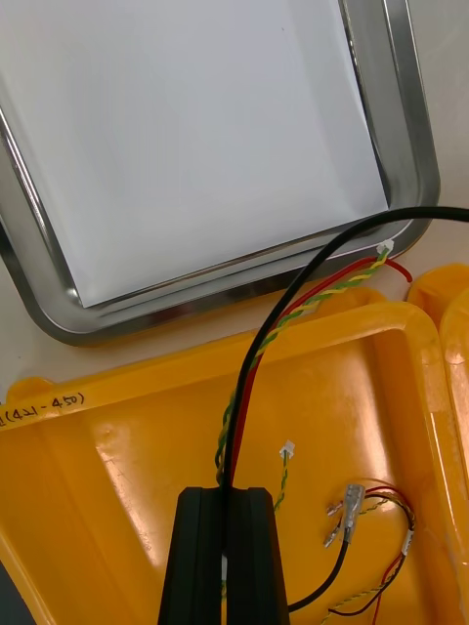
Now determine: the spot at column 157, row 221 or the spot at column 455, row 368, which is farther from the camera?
The spot at column 157, row 221.

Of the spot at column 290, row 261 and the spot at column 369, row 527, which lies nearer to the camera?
The spot at column 290, row 261.

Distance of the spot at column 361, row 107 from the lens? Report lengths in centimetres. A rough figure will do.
22 centimeters.

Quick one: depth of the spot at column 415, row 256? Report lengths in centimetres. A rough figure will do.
25 centimeters.

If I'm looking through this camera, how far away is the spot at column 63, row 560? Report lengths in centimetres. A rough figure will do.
29 centimeters.

